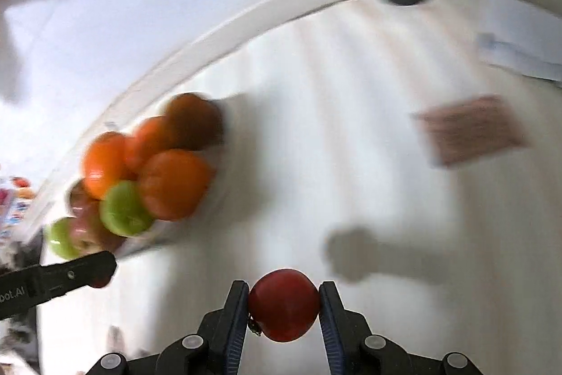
Prompt: In a mirror-image copy of this photo, is the small red fruit located at x=283, y=301 to the right or left of the brown tag located at x=475, y=128?
a) right
b) left
Response: a) right

Prompt: Which side of the frame should the arm head for if it wants to avoid the brown tag located at x=475, y=128: left or right?
a) right
b) left
Response: b) left

Prompt: If the photo is revealed on screen with an upward wipe, which of the brown tag located at x=475, y=128 or the small red fruit located at x=283, y=301 shows up first?
a) the brown tag
b) the small red fruit
Response: b) the small red fruit

